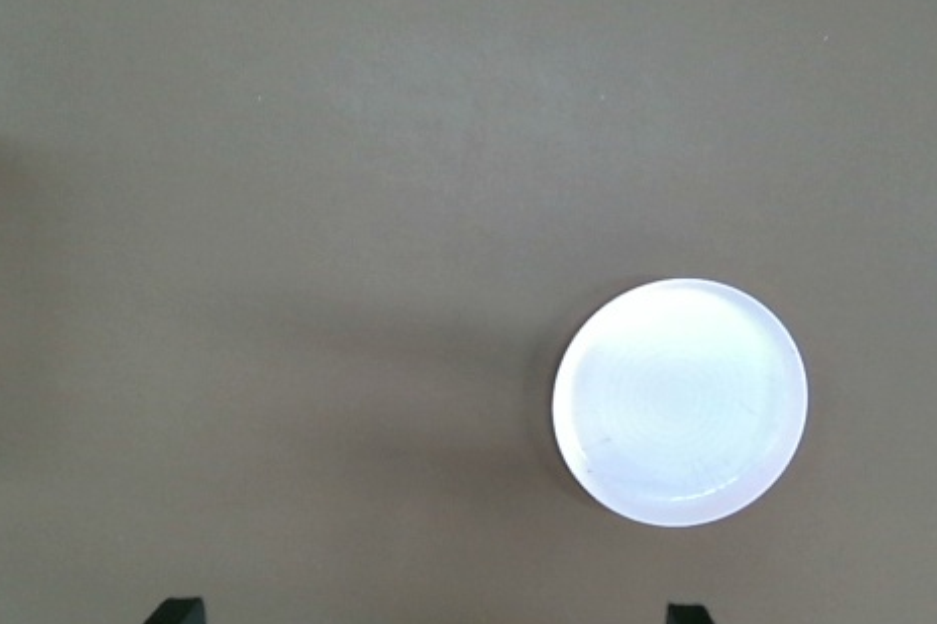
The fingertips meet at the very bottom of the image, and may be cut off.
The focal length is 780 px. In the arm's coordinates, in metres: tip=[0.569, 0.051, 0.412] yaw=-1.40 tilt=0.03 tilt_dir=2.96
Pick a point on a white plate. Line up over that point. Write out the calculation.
White plate: pixel (679, 400)
Spot straight below the gripper: (480, 340)
Gap right in the image ≈ 0.147 m
Gap up in the image ≈ -0.048 m
Image right, in the arm's axes = (cos(yaw), sin(yaw)) = (cos(-1.40), sin(-1.40)) = (0.170, -0.985)
Image up, in the arm's axes = (-sin(yaw), cos(yaw)) = (0.985, 0.170)
Move = gap right · image right + gap up · image up = 0.147 · (0.170, -0.985) + (-0.048) · (0.985, 0.170) = (-0.022, -0.153) m
Target = tip + move = (0.569, 0.051) + (-0.022, -0.153) = (0.547, -0.102) m
Distance to move = √((-0.022)² + (-0.153)²) = 0.155 m
Lined up to begin with (within 0.02 m)? 0.155 ≥ 0.02, so no
